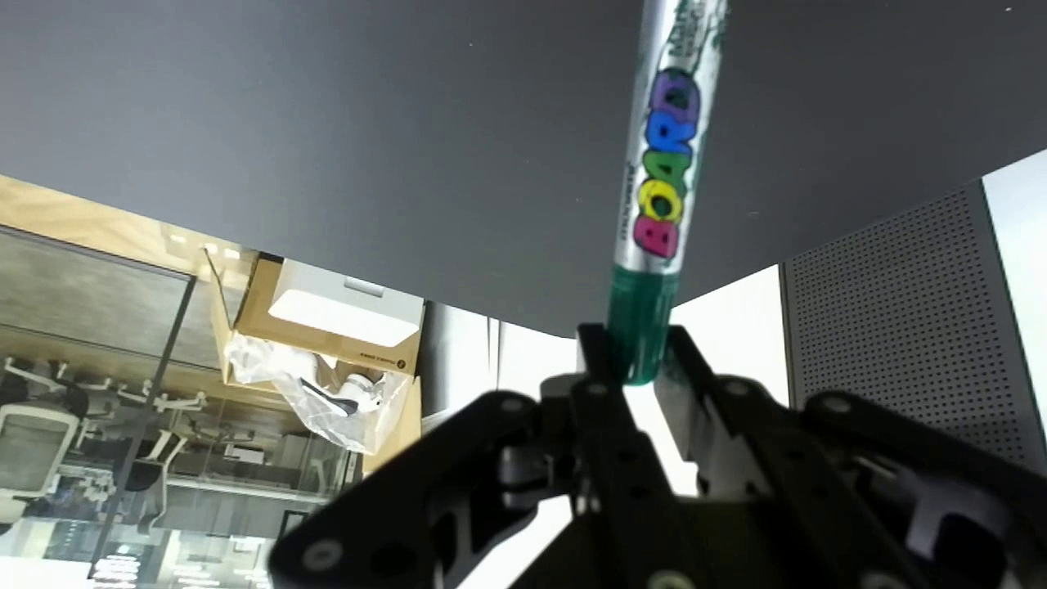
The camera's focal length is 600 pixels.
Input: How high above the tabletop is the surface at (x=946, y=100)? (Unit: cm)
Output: 0.0 cm
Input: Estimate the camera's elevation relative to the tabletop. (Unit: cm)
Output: 26.9 cm
